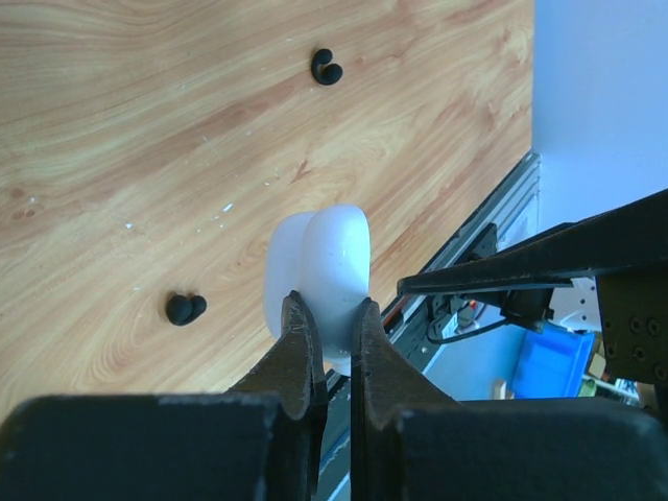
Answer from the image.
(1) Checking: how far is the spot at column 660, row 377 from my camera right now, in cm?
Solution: ~13.9 centimetres
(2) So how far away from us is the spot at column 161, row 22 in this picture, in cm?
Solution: ~25.5 centimetres
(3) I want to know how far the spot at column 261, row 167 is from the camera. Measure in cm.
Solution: ~33.3 centimetres
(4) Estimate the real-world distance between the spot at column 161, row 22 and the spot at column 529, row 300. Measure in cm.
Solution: ~48.6 centimetres
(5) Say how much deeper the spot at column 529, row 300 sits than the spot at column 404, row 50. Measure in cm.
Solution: ~11.7 centimetres
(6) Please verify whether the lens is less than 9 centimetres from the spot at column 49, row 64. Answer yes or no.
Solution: no
